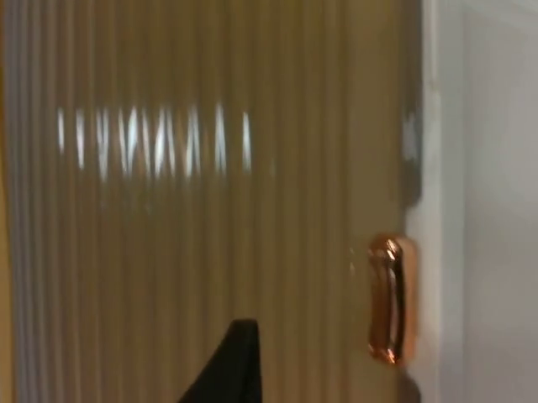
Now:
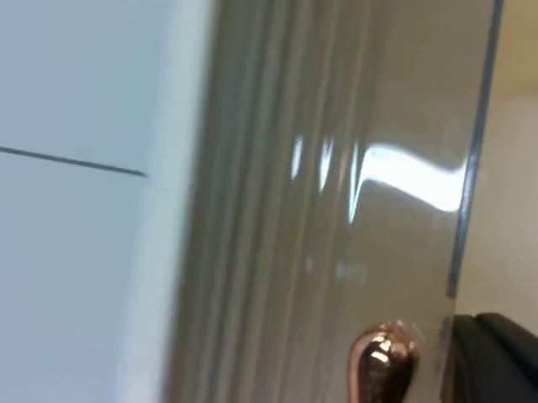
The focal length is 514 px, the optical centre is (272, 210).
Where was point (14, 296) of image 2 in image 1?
out of view
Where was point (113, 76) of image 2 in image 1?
out of view
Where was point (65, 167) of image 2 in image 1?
out of view
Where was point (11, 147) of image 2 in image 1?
out of view
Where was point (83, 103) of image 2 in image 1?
out of view
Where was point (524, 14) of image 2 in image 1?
out of view
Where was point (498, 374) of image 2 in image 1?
on the gripper
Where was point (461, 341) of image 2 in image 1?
on the gripper
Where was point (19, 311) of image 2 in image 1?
out of view
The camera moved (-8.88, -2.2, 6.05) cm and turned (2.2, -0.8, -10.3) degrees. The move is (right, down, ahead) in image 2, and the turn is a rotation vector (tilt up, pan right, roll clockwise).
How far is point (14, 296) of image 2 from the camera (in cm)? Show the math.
Same point in image 1: out of view, so can't triangulate
Depth ~ 33.6 cm
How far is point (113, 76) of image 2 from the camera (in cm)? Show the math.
Same point in image 1: out of view, so can't triangulate
Depth ~ 31.5 cm
